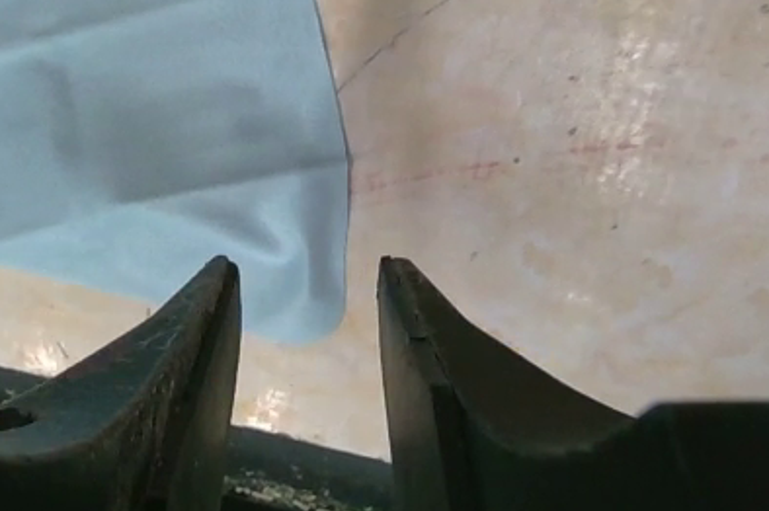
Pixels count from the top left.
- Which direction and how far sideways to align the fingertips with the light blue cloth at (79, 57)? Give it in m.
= 0.060 to the left
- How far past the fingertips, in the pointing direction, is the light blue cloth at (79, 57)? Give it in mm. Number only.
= 66
